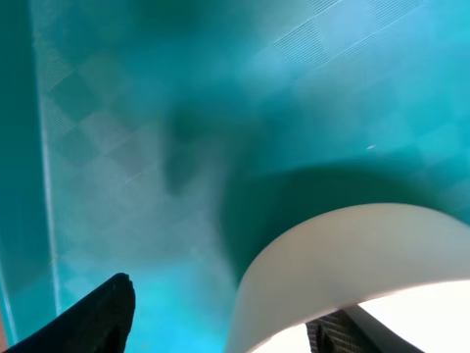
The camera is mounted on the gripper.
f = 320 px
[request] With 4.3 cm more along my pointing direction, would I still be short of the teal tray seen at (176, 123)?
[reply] no
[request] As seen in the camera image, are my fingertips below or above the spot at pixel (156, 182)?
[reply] below
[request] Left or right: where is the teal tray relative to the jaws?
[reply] left
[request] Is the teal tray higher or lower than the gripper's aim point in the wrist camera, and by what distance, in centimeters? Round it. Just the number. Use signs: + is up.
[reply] 4
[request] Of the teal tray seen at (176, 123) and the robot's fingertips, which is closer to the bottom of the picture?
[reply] the robot's fingertips
